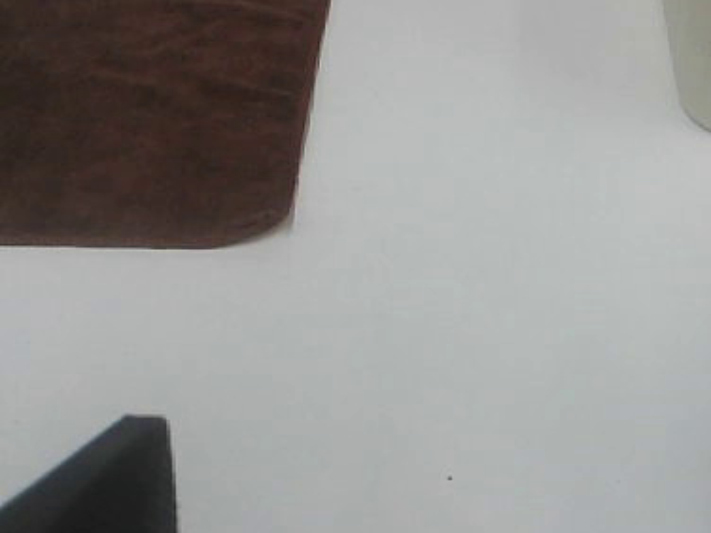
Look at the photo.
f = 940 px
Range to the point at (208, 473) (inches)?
15.2 in
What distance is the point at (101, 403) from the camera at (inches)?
16.1 in
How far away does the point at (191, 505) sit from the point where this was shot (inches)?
14.9 in
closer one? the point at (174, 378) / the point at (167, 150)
The point at (174, 378)
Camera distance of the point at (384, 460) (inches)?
15.0 in
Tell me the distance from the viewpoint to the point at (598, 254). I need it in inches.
16.8 in
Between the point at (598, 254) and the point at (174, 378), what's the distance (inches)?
7.7 in
